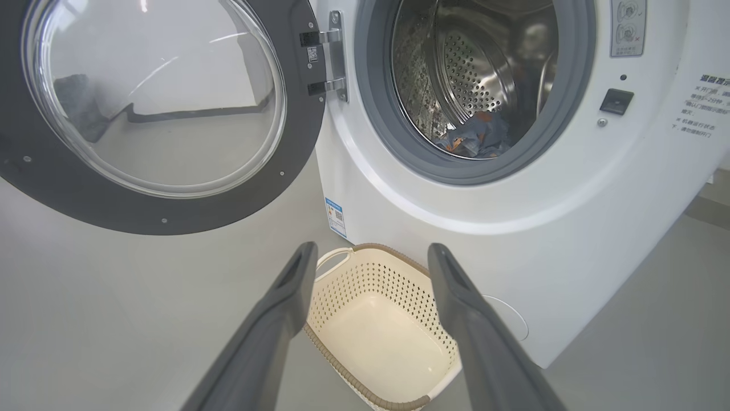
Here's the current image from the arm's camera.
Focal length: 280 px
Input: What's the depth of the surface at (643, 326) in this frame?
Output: 0.509 m
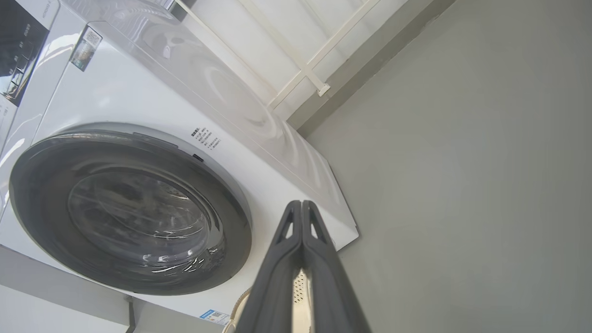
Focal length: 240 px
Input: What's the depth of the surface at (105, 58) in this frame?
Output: 0.336 m
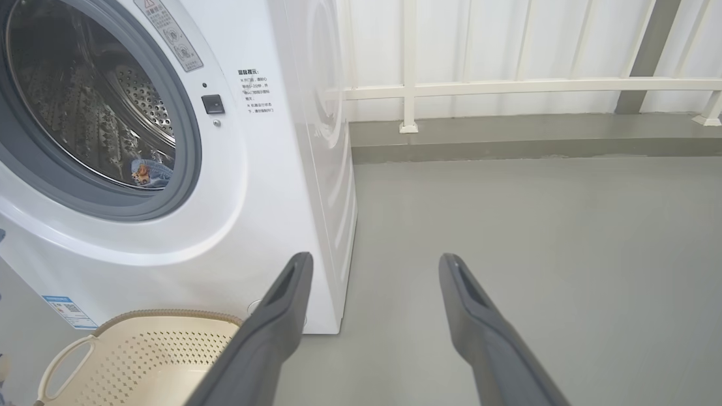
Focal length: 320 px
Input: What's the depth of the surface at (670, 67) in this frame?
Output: 1.017 m
